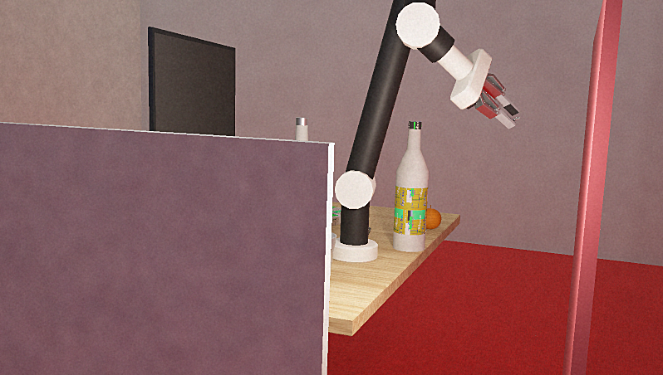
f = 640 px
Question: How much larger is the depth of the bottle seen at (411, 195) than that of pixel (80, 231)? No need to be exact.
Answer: 0.5 m

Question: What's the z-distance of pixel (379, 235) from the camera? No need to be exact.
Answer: 1.6 m

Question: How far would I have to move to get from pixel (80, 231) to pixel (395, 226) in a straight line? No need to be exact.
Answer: 0.7 m

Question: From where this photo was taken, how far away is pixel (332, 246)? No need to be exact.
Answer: 1.2 m

